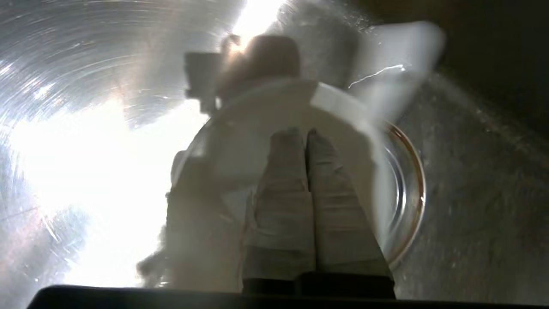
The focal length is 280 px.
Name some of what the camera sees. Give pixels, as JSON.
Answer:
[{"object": "drain strainer", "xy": [413, 189]}, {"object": "white spoon", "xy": [395, 64]}]

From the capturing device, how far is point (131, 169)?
0.195 metres

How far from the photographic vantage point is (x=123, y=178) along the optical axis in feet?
0.636
